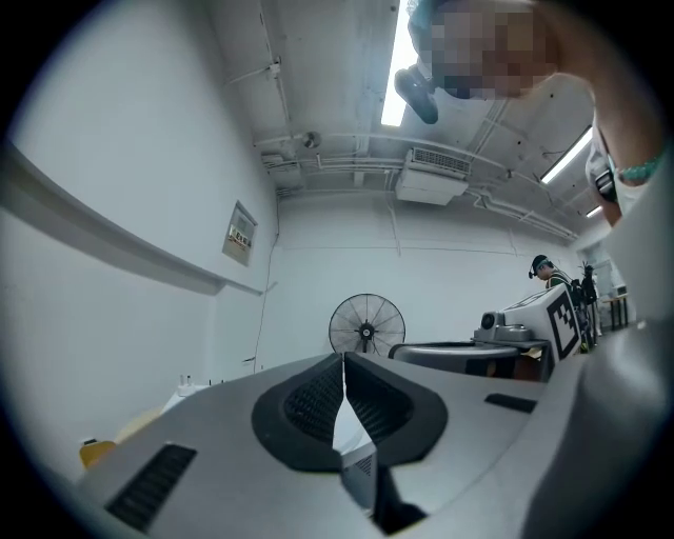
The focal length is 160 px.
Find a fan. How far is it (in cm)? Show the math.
Location: (369, 324)
Opposite edges: (330, 321), (405, 326)
Size in the image = √((405 - 330)² + (326 - 321)²) = 75 px
Physical size ≈ 76.9 cm
Depth = focal length × physical size / size in the image = 160 × 76.9 / 75 = 164.1 cm
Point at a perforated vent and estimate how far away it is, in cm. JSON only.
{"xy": [445, 161], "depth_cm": 151.3}
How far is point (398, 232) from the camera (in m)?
2.130
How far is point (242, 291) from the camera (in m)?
1.495
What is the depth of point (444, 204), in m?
2.131
